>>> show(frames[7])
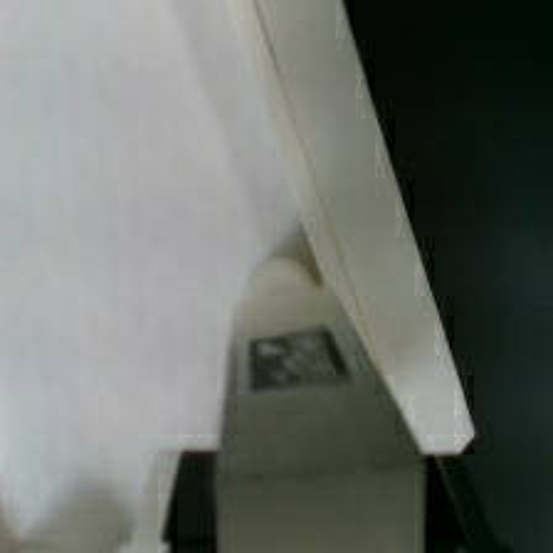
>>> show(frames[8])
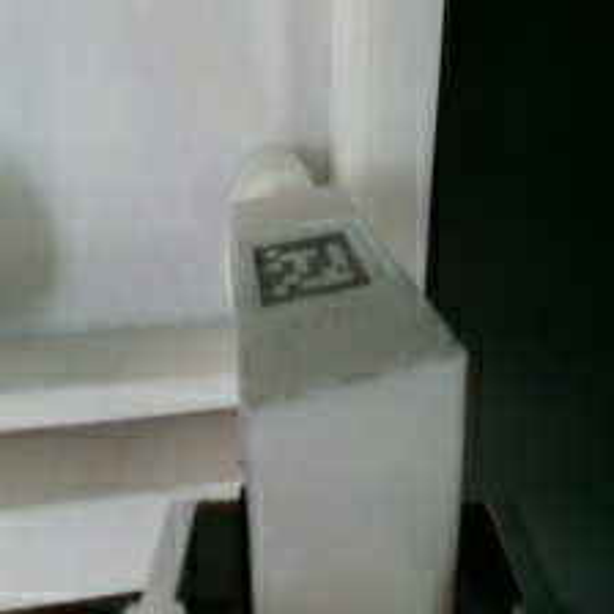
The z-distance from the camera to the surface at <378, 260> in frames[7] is 0.120 meters.
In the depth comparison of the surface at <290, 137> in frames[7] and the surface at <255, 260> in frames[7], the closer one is the surface at <290, 137> in frames[7].
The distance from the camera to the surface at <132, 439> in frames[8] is 0.136 meters.
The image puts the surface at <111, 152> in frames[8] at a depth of 0.133 meters.
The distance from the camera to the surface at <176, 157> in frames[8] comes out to 0.137 meters.
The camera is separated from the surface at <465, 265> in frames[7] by 0.149 meters.
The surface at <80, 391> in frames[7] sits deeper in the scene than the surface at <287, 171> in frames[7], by 0.025 meters.
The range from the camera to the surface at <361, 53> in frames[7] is 0.137 meters.
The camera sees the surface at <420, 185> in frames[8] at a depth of 0.129 meters.
